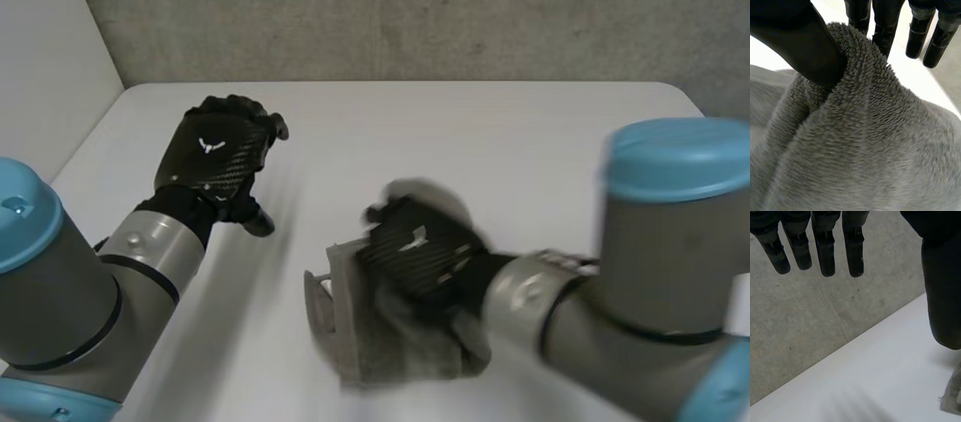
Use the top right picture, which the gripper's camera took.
(1) the depth at the surface at x=955, y=73?
Solution: 722 mm.
(2) Estimate depth: the surface at x=903, y=19.
Solution: 734 mm.
(3) What's the camera's distance to the surface at x=955, y=108?
Solution: 673 mm.
(4) The surface at x=929, y=87 — depth?
Solution: 646 mm.
(5) What's the camera's distance to the surface at x=898, y=34?
Solution: 784 mm.
(6) Quick one: depth of the surface at x=901, y=34?
Solution: 791 mm.
(7) Give me the depth of the surface at x=959, y=53.
Solution: 726 mm.
